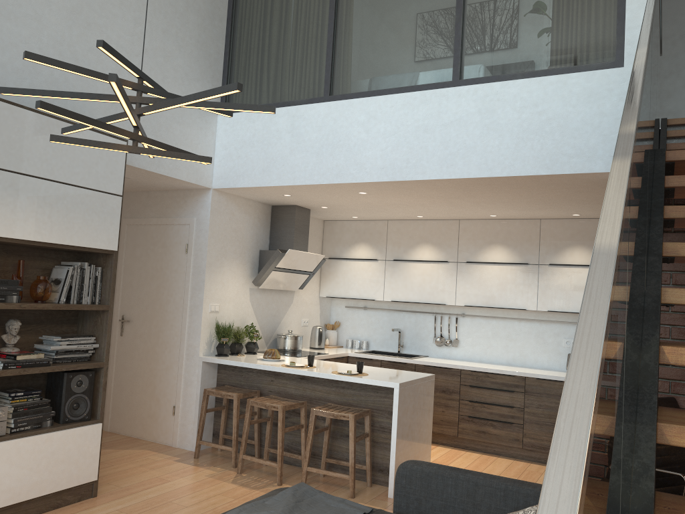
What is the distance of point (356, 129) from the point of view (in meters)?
4.85

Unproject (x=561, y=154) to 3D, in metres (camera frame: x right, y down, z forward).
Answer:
(1.50, -0.70, 4.06)

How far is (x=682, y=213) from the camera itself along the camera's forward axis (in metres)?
2.33

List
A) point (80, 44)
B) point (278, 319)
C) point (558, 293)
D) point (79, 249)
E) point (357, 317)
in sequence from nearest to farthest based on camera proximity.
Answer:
point (79, 249) → point (80, 44) → point (558, 293) → point (278, 319) → point (357, 317)

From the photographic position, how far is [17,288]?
3595 millimetres

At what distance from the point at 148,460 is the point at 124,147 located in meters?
3.50

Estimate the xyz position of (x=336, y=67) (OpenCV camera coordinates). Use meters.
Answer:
(-0.05, -1.61, 5.04)

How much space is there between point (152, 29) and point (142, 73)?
112 inches

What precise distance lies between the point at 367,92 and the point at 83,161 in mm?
2248

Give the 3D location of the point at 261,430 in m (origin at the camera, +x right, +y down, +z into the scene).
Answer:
(-0.73, 1.55, 5.29)

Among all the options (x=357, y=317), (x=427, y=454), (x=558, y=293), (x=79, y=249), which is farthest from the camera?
(x=357, y=317)

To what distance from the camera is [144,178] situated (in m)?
5.21

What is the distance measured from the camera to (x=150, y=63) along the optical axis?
483cm

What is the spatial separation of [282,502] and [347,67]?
3518 mm

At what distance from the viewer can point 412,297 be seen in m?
6.70

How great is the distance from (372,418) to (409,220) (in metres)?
2.70

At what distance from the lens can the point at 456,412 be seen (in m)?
6.08

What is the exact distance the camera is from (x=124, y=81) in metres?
2.31

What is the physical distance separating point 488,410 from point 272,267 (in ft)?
8.51

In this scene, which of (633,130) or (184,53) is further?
(184,53)

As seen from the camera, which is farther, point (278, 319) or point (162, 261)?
point (278, 319)

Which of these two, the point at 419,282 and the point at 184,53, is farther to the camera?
the point at 419,282

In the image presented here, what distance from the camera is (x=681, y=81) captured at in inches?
291
